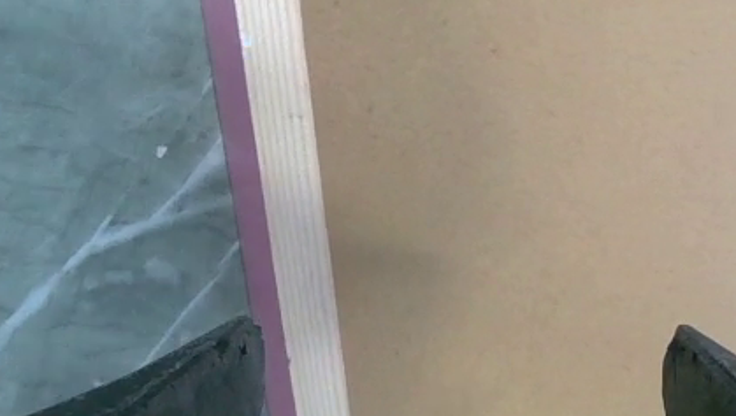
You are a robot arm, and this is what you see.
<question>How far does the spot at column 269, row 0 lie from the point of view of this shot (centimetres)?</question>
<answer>Roughly 18.7 cm.</answer>
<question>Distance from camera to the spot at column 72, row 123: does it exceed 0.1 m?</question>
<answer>Yes.</answer>
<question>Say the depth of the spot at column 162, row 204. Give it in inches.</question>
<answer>Roughly 7.6 in.</answer>
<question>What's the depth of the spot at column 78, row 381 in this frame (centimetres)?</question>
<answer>Roughly 19.0 cm.</answer>
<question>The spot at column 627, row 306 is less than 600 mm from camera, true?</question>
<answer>Yes.</answer>
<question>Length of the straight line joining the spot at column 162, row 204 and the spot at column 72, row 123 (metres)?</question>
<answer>Roughly 0.027 m.</answer>
